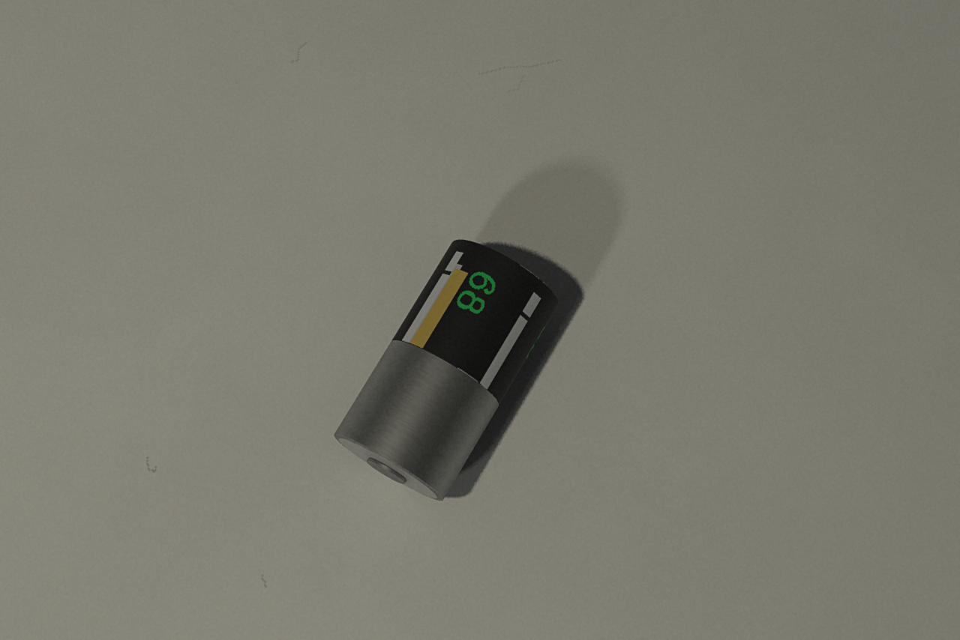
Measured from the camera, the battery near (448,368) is forty centimetres away.
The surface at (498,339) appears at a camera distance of forty-one centimetres.
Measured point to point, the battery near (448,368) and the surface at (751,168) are eleven centimetres apart.
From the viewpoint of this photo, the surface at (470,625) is forty-two centimetres away.
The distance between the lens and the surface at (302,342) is forty-four centimetres.
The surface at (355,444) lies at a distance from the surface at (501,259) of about six centimetres.
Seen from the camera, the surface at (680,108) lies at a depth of forty-six centimetres.
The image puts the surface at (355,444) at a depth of forty centimetres.
